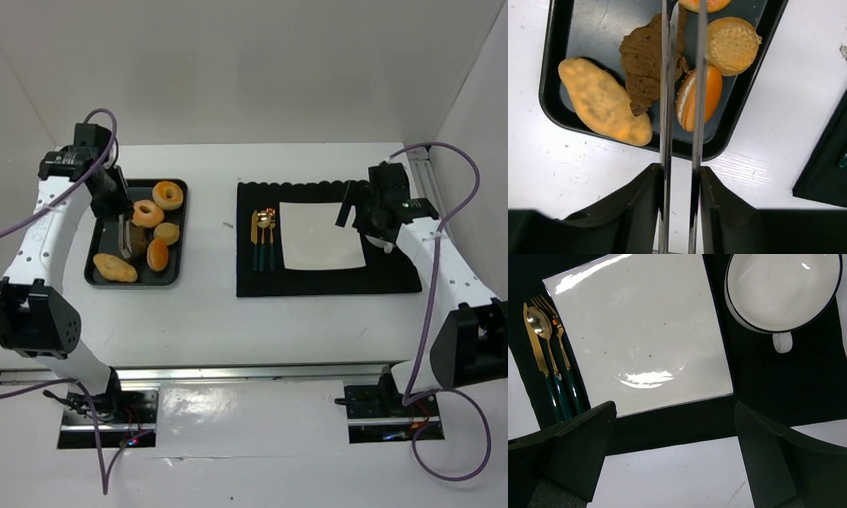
Going straight from the point at 751,68 to the round bun near 733,45 covers 1.8 inches.
Going straight from the long golden loaf near 605,102 to the point at 530,108 covers 4.3 inches.
Going straight from the dark brown croissant near 644,64 to the point at 809,157 covers 11.4 inches.
Going straight from the point at 733,52 to the point at 563,127 covers 8.6 inches.
Going straight from the point at 760,38 to the point at 815,192 covers 10.5 inches.
Comparing how far the dark brown croissant near 644,64 and the point at 809,157 are from the camera, the farther is the point at 809,157.
The scene depth at the round bun near 733,45 is 11.0 inches.
